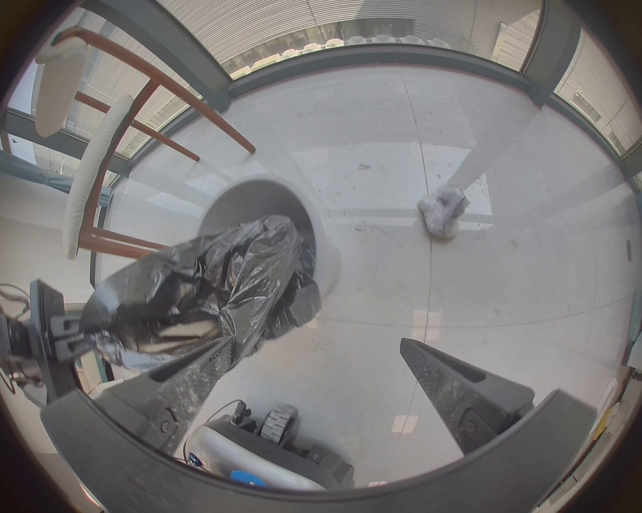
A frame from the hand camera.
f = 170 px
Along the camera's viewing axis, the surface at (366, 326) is 15 inches out.
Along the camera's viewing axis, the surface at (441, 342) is 13 inches out.
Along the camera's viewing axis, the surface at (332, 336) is 16 inches out.
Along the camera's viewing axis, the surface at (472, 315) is 12 inches out.
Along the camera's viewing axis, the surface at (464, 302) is 12 inches out.
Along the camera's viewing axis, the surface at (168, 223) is 25 inches out.
